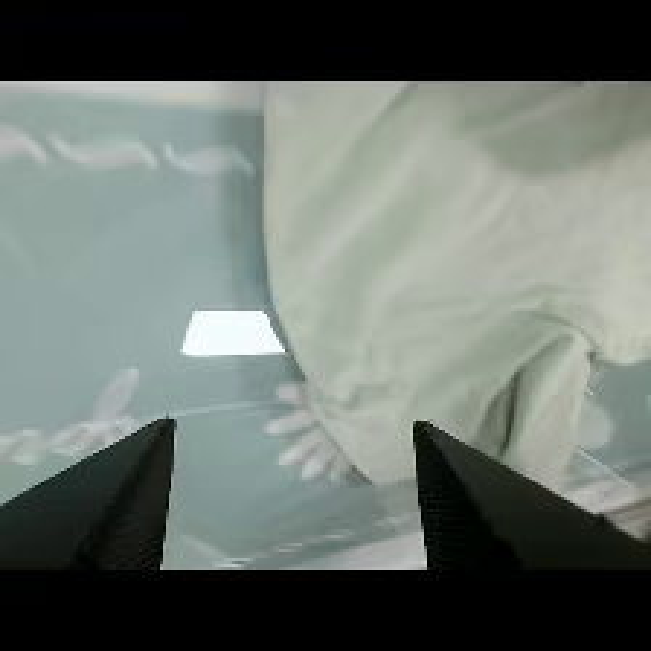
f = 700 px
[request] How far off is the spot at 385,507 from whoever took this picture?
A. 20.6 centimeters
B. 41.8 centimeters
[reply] B. 41.8 centimeters
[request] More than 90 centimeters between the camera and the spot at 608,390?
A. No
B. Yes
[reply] A. No
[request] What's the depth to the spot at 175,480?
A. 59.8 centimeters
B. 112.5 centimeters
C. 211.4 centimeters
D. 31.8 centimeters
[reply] D. 31.8 centimeters
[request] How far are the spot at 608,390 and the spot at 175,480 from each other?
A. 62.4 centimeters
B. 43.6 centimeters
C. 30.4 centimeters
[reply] C. 30.4 centimeters
